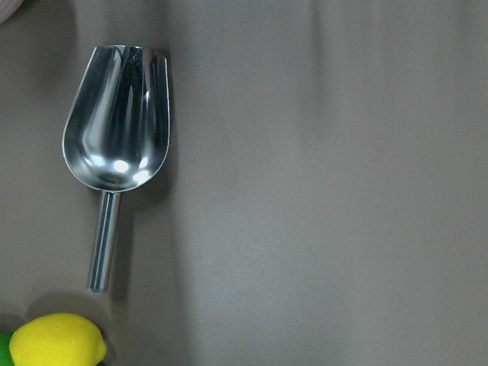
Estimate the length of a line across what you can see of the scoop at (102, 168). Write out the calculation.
Physical size ≈ 8.1 cm
Opposite edges: (69, 168), (159, 168)
Apparent size = 159 − 69 = 90 px
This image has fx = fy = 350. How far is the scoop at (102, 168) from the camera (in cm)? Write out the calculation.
Depth = focal length × physical size / apparent size = 350 × 8.1 / 90 = 31.5 cm
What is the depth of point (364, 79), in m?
0.363
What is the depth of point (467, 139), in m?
0.371
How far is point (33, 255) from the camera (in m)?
0.376
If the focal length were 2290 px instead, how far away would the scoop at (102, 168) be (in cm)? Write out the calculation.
Depth = focal length × physical size / apparent size = 2290 × 8.1 / 90 = 206.1 cm
